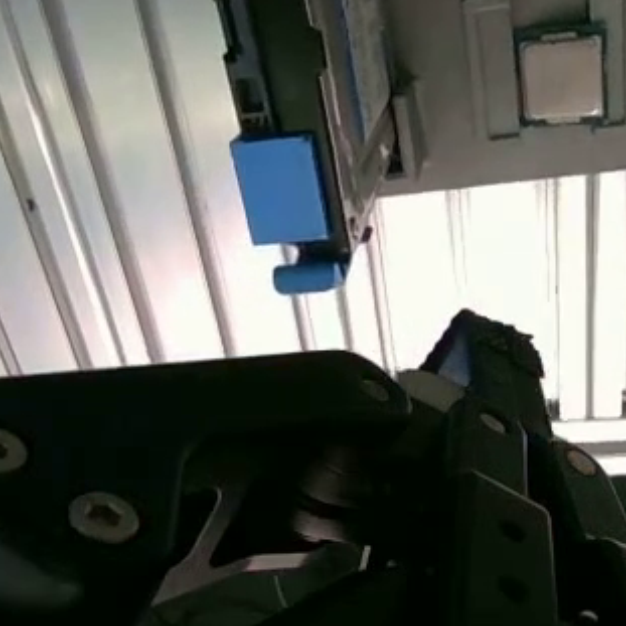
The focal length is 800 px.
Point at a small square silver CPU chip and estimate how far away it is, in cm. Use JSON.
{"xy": [562, 67], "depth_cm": 31.1}
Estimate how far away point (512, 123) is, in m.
0.324
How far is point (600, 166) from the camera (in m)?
0.339
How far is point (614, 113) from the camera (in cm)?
31.9
